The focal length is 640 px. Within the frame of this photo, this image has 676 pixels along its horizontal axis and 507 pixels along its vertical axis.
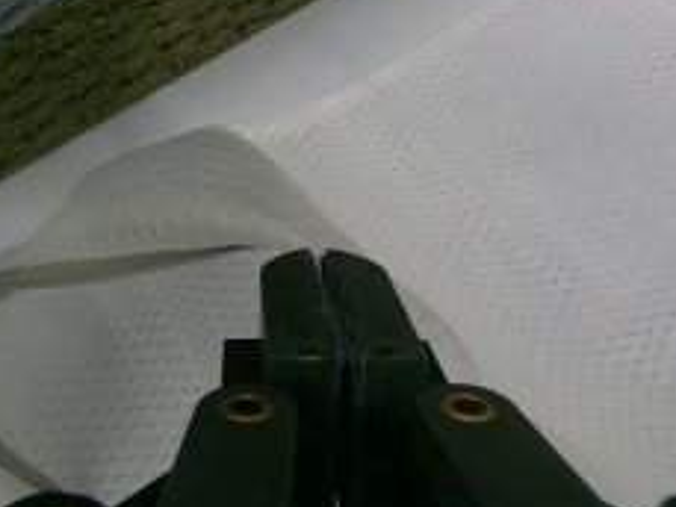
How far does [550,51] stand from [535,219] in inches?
3.97

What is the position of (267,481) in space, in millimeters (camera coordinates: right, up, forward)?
(-7, -22, 60)

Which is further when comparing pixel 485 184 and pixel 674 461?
pixel 485 184

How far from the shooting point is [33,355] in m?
0.265

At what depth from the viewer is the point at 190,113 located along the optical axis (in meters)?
0.335

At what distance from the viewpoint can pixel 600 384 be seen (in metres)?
0.253

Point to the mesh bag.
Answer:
[583,207]

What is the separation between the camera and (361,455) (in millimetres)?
80

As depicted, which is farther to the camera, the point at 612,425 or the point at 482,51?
the point at 482,51

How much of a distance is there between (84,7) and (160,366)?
17.0 cm

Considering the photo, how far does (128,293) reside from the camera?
10.99 inches

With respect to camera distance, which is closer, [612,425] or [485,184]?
[612,425]

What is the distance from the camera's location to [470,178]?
0.992 ft

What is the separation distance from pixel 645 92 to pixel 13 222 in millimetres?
313

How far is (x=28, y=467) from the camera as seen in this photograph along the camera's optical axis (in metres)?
0.241

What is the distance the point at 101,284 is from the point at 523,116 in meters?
0.213

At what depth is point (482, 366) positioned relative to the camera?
25.9 cm

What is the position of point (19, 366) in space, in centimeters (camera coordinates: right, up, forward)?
(-13.8, -4.9, 26.3)
